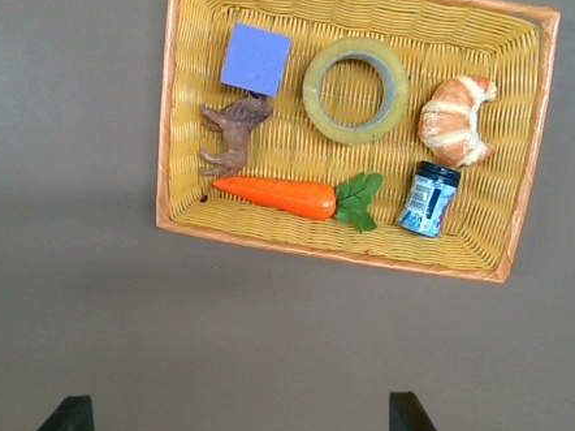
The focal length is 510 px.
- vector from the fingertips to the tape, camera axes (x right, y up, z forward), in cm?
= (9.1, 23.8, 36.1)
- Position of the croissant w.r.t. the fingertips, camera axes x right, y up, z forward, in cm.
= (19.4, 15.3, 37.1)
